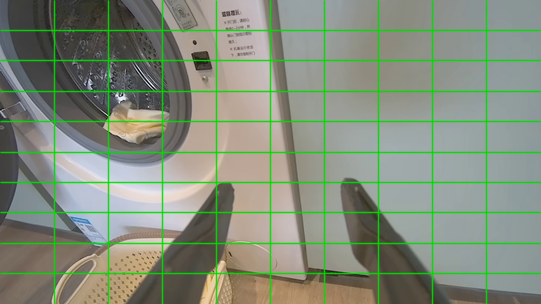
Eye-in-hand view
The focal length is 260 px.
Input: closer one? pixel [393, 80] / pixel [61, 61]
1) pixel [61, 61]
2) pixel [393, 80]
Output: 2) pixel [393, 80]
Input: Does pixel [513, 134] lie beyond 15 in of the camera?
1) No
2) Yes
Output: 1) No
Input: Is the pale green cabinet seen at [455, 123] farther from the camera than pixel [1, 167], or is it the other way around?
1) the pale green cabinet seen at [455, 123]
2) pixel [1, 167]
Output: 2) pixel [1, 167]
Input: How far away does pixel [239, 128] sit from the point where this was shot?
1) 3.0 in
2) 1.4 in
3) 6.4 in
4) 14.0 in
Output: 4) 14.0 in
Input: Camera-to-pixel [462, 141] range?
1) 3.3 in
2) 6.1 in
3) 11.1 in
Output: 3) 11.1 in
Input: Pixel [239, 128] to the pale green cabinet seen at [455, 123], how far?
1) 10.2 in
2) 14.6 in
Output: 1) 10.2 in
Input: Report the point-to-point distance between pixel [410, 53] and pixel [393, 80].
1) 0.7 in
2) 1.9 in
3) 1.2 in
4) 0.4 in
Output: 3) 1.2 in
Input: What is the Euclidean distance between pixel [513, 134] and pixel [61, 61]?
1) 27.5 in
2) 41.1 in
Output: 1) 27.5 in
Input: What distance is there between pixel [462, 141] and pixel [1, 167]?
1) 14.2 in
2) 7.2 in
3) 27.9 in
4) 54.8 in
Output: 3) 27.9 in
